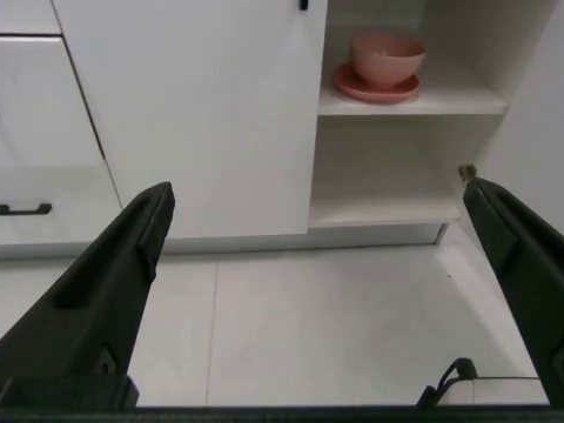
Query: How far into the scene is the bowl at (387,59), counting from the camera?
1. 19.5 centimetres
2. 69.8 centimetres
3. 45.6 centimetres
4. 29.8 centimetres
Result: 2
Query: Looking at this photo, what's the depth of pixel (356,243)?
1. 98.3 centimetres
2. 162.8 centimetres
3. 59.4 centimetres
4. 269.6 centimetres
Result: 1
Query: I want to know how far pixel (266,279) is from the camera.
1. 307.8 centimetres
2. 90.5 centimetres
3. 166.9 centimetres
Result: 2
Query: I'm trying to tell which is farther from the camera, pixel (232,291) or pixel (92,362).
1. pixel (232,291)
2. pixel (92,362)
Result: 1
Query: How far away from the viewer does pixel (539,348) sit?
1. 8.8 centimetres
2. 15.5 centimetres
3. 5.0 centimetres
Result: 1
Query: How far are the bowl at (387,59) and pixel (210,304) from each other?
1. 14.8 centimetres
2. 125.0 centimetres
3. 30.1 centimetres
4. 61.4 centimetres
Result: 4
Query: what is distance of pixel (210,304) to the camera
1. 42.3 centimetres
2. 10.4 centimetres
3. 20.9 centimetres
4. 85.4 centimetres
Result: 4
